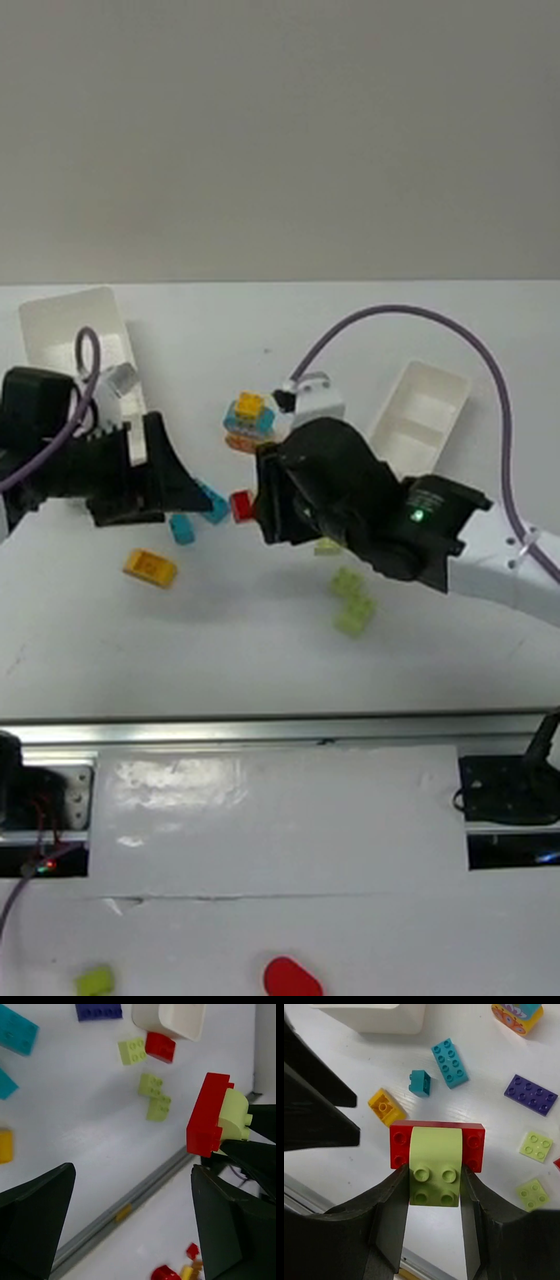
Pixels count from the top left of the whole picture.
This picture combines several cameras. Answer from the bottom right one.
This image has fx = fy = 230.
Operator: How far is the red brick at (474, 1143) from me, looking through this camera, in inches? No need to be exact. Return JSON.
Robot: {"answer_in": 6}
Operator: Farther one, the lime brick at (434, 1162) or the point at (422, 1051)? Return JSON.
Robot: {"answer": "point at (422, 1051)"}
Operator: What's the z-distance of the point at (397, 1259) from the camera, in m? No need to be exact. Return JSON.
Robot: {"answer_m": 0.11}
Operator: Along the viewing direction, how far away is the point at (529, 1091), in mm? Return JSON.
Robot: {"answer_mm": 291}
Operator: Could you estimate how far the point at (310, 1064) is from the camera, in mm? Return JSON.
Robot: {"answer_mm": 207}
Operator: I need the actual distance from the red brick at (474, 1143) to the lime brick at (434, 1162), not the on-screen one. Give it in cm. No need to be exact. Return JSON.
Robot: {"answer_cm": 3}
